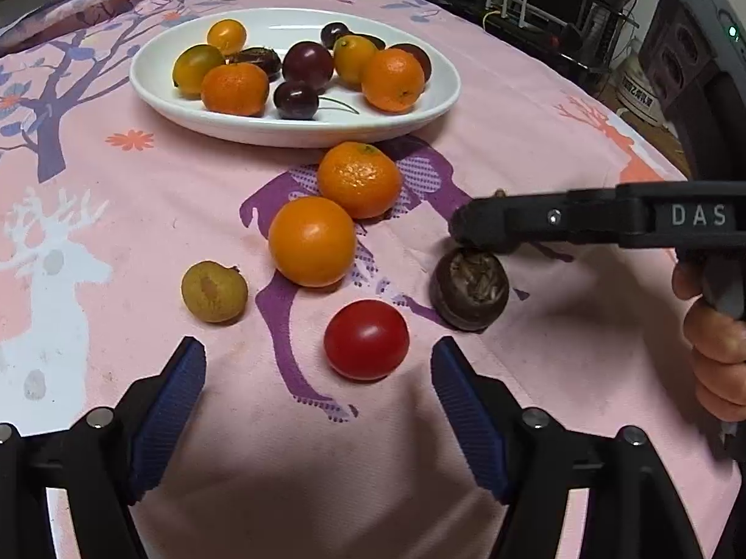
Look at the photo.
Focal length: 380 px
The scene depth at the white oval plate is 18.7 cm.
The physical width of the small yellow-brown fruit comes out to 2.8 cm.
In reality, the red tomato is 3.1 cm wide.
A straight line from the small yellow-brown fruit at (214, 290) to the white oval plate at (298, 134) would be 9.4 cm long.
